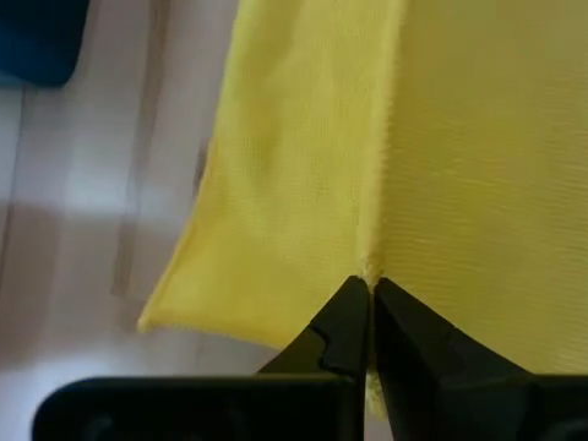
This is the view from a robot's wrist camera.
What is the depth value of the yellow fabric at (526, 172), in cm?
13.5 centimetres from the camera.
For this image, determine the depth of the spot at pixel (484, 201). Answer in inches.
5.5 inches.
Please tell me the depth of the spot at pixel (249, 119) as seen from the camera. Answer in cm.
Maybe 18.9 centimetres.
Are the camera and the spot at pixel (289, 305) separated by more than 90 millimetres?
yes
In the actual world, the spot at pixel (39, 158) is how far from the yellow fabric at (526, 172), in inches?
10.5 inches or so.
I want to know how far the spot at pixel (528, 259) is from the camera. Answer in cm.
It's about 13.2 centimetres away.
